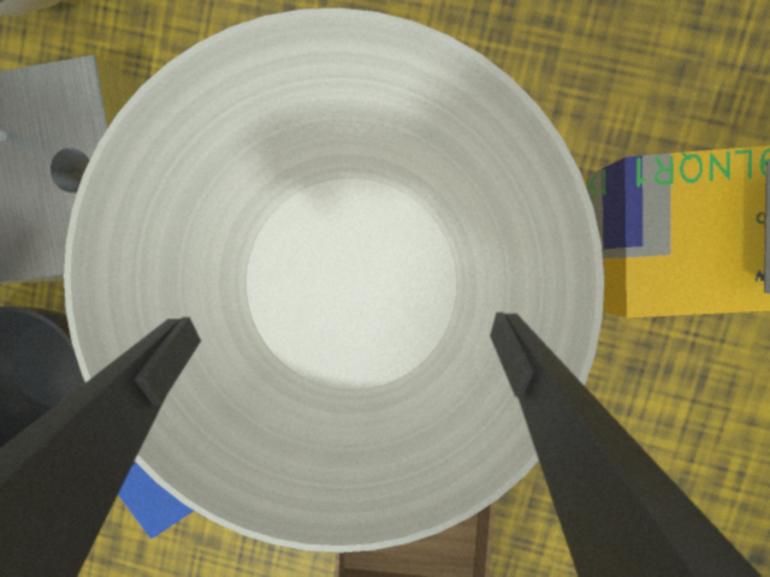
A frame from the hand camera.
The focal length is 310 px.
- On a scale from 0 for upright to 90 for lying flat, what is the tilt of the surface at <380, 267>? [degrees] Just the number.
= 90
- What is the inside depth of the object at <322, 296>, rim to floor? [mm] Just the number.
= 60
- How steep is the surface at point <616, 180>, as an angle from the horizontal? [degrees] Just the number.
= 90
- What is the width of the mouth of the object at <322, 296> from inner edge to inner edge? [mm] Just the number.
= 189
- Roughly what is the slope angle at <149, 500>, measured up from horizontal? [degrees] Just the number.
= 0
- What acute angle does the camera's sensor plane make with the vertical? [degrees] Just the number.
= 85
